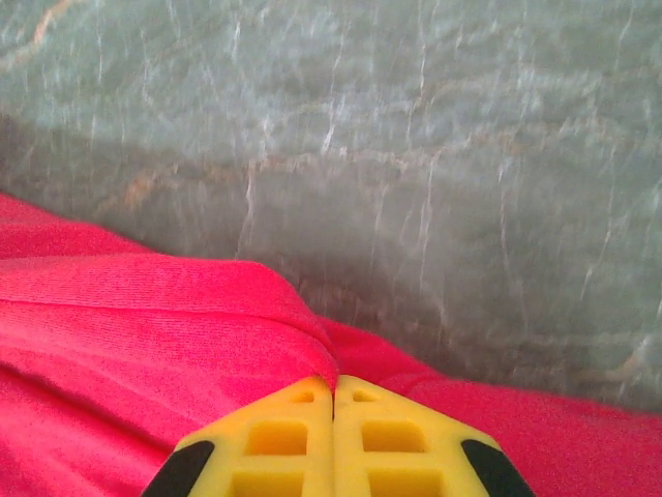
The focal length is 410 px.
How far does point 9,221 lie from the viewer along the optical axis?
199mm

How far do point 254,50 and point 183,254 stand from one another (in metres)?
0.088

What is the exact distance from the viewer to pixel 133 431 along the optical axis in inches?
6.65

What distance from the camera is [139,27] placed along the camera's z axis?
0.184 m

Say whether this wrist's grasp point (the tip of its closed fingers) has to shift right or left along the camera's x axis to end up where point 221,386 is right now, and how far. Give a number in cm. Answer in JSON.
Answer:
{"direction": "left", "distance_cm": 3.9}

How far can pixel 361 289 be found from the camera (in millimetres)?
141

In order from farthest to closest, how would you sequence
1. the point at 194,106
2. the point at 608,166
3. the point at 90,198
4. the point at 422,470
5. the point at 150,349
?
1. the point at 90,198
2. the point at 194,106
3. the point at 150,349
4. the point at 608,166
5. the point at 422,470

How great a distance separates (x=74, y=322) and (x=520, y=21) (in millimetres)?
184

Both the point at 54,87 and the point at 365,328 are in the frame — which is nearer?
the point at 365,328

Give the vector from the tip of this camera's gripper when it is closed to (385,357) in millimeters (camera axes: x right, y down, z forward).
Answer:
(16, 1, 37)

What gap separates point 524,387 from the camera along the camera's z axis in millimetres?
121

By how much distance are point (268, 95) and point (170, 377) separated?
0.113 metres

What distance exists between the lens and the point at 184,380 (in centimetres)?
14.5

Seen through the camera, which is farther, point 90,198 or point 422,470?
point 90,198

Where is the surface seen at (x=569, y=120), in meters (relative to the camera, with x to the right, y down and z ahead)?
(0.069, -0.036, 0.117)

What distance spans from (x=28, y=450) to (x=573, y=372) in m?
0.228

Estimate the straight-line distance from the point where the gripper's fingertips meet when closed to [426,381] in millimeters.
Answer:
42

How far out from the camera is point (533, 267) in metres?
0.120

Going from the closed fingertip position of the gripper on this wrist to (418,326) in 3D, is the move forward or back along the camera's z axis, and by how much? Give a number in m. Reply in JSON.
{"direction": "forward", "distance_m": 0.040}

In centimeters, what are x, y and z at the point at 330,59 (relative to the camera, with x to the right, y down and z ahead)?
(-0.2, -6.8, 14.7)

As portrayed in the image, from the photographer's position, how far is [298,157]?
0.151 m

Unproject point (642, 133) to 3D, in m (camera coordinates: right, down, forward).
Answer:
(0.085, -0.031, 0.110)

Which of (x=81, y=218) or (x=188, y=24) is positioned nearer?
(x=188, y=24)

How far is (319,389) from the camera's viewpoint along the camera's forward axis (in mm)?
83

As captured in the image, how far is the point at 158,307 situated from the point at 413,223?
0.291 ft

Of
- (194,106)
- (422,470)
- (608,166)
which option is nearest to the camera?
(422,470)

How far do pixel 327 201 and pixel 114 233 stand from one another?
10.7cm
